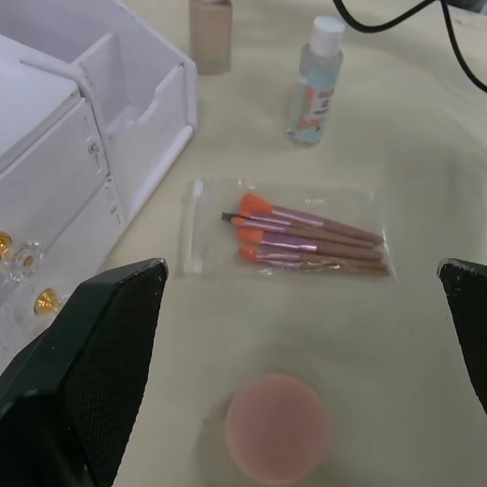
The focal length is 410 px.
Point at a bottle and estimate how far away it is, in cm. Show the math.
Pixel: (322, 57)
Opposite edges: (300, 144), (331, 18)
Span in the image = sqrt((331 - 300)**2 + (144 - 18)**2) = 130 px
True span ~ 10.2 cm
Depth = focal length * true span / span in the image = 410 * 10.2 / 130 = 32.2 cm
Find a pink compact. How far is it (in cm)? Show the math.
Pixel: (277, 420)
Opposite edges: (226, 430), (329, 430)
Span in the image = 329 - 226 = 103 px
True span ~ 5.5 cm
Depth = focal length * true span / span in the image = 410 * 5.5 / 103 = 21.9 cm
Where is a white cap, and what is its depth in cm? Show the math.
Pixel: (329, 30)
Opposite edges: (323, 55), (331, 17)
Span in the image = sqrt((331 - 323)**2 + (55 - 17)**2) = 39 px
True span ~ 2.8 cm
Depth = focal length * true span / span in the image = 410 * 2.8 / 39 = 29.4 cm
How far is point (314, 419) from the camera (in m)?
0.216
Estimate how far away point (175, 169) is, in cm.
33.0
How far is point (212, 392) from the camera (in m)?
0.230
